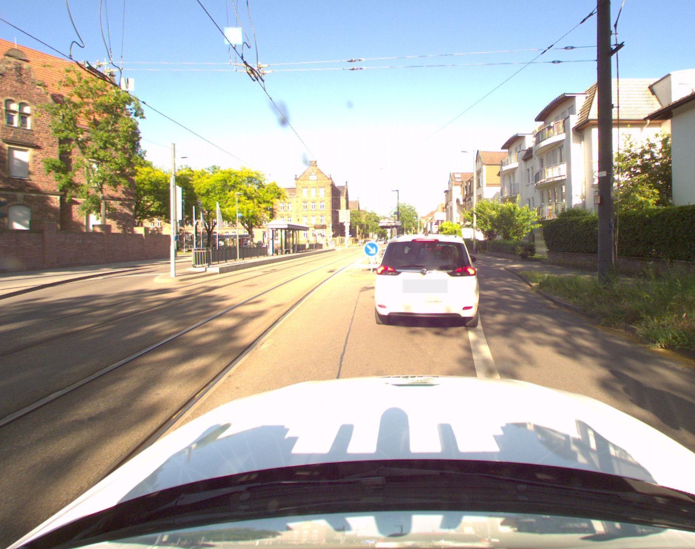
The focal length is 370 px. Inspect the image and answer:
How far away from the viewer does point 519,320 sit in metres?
6.66

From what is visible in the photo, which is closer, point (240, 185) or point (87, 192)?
point (87, 192)

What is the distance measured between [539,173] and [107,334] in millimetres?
27441

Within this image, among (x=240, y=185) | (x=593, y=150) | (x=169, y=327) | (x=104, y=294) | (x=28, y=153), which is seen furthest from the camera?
(x=240, y=185)

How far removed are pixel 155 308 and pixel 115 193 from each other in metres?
37.3

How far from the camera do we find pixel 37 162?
35.5 metres

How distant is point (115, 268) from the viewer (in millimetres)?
24776

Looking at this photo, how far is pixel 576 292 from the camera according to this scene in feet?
27.8

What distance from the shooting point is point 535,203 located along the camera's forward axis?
2845 cm

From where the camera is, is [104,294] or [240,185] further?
[240,185]

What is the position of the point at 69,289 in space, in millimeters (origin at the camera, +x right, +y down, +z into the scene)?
(-9320, 413, 14374)

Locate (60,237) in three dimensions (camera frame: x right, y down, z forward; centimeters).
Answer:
(-1635, -232, 2410)

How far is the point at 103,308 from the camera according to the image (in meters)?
10.1

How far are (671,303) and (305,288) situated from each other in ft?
31.3

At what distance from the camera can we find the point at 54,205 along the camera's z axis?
3667cm

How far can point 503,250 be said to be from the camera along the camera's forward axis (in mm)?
24872

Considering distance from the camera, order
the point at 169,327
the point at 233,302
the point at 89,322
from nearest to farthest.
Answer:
1. the point at 169,327
2. the point at 89,322
3. the point at 233,302

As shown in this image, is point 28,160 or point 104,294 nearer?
point 104,294

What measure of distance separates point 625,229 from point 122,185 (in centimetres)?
4475

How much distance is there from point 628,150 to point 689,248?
483 inches

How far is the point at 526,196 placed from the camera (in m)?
31.4

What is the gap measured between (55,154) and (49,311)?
34.4 m

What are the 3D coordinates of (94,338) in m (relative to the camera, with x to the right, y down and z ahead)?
(-4.07, 1.00, 6.93)
